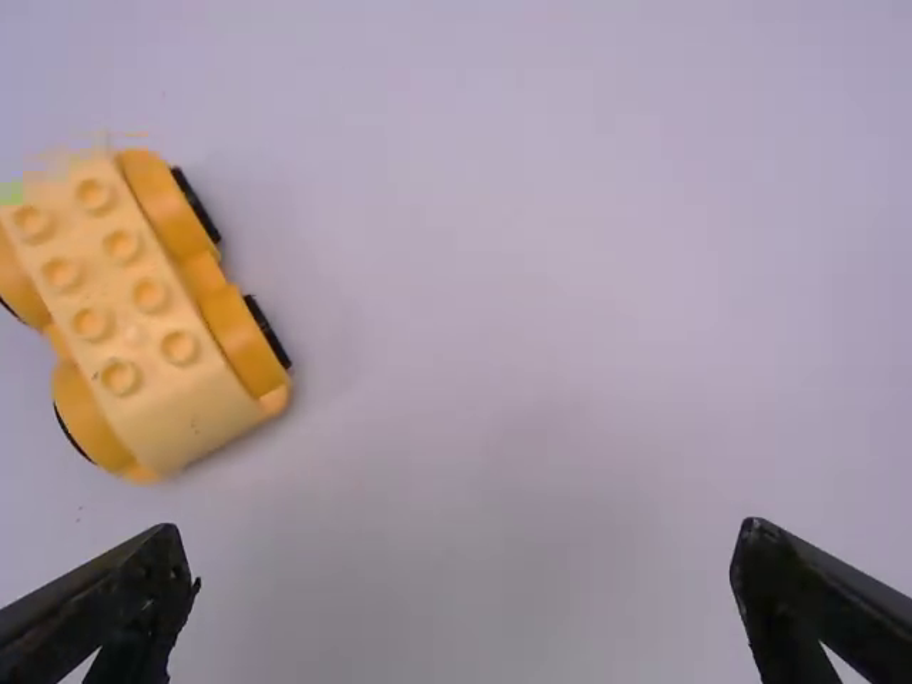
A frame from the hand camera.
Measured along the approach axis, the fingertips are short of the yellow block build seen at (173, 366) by 58 millimeters.
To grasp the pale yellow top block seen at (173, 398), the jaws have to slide left.
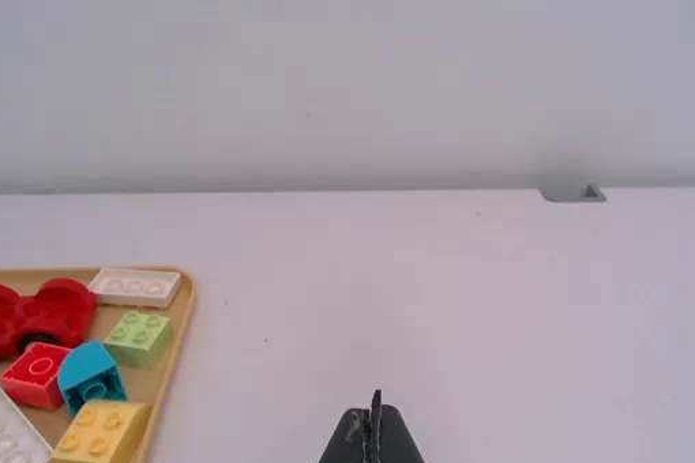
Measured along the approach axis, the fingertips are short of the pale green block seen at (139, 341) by 213 millimeters.
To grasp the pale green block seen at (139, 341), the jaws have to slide left.
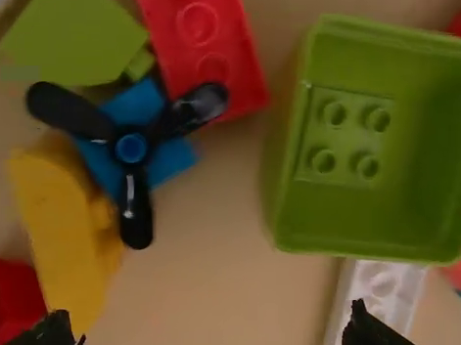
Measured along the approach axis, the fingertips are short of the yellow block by 34 millimeters.
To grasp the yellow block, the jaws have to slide left.
